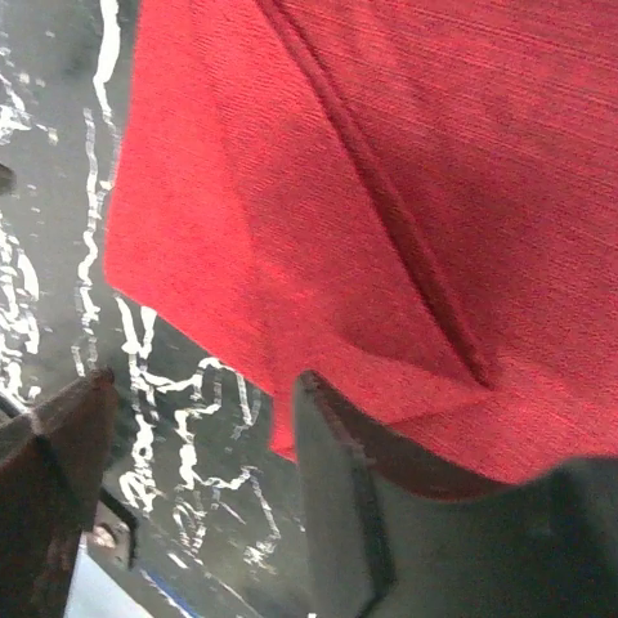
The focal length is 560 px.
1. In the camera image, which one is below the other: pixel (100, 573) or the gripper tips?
pixel (100, 573)
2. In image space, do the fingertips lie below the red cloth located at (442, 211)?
yes
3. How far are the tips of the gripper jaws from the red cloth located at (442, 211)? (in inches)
3.2
